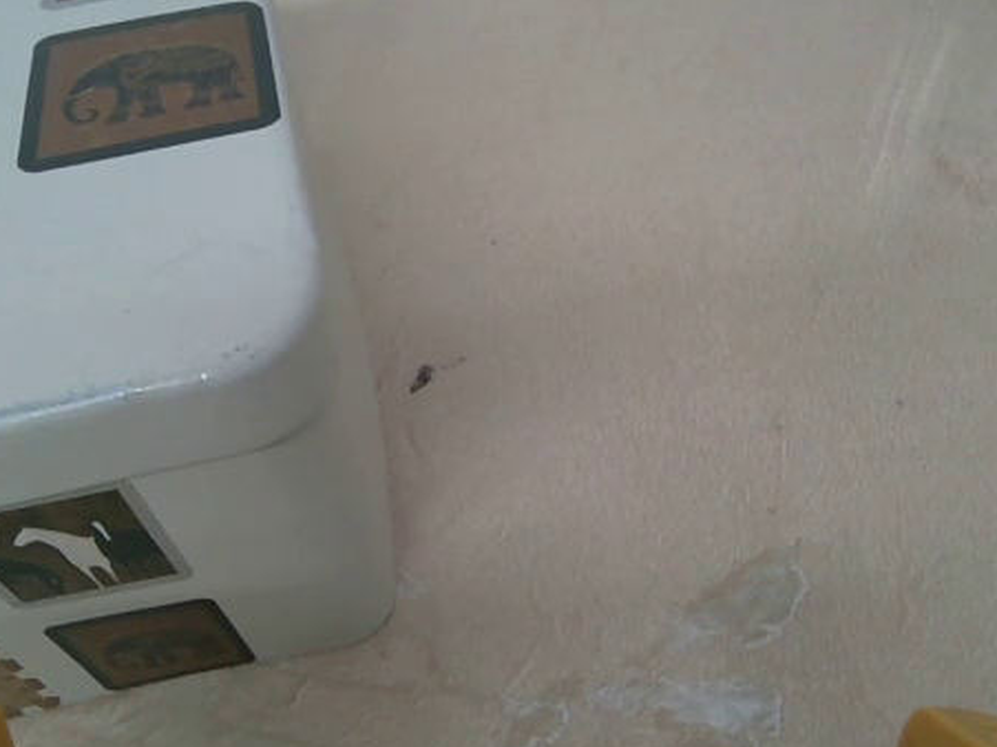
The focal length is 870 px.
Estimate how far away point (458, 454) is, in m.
0.193
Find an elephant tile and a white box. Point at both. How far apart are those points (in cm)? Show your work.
Elephant tile: at (180, 76), depth ≈ 13.7 cm
White box: at (63, 460), depth ≈ 10.7 cm
Offset in the image plane ≈ 6.0 cm
Depth offset = 13.7 - 10.7 = 3.0 cm
Straight-line distance = √(offset in the image plane² + depth offset²) = √(6.0² + 3.0²) = 6.7 cm
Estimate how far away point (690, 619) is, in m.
0.164
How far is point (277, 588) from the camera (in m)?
0.146
